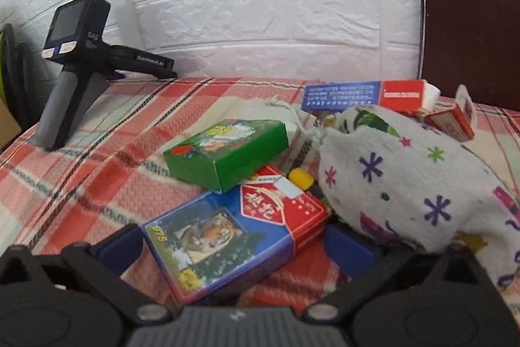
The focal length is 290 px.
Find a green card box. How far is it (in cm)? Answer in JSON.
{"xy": [224, 155], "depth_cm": 15.9}
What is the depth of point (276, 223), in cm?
14.1
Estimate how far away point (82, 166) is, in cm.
23.7
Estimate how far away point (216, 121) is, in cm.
26.0
